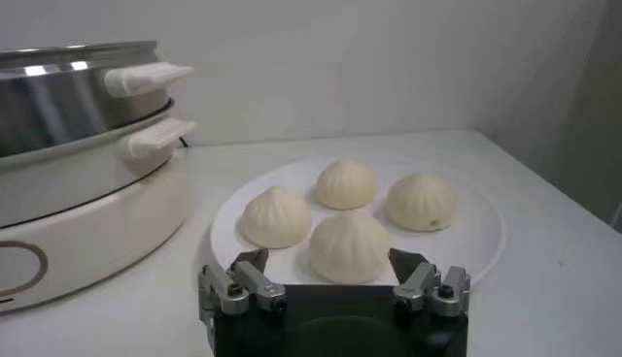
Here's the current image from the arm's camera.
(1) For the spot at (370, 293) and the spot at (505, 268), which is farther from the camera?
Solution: The spot at (505, 268)
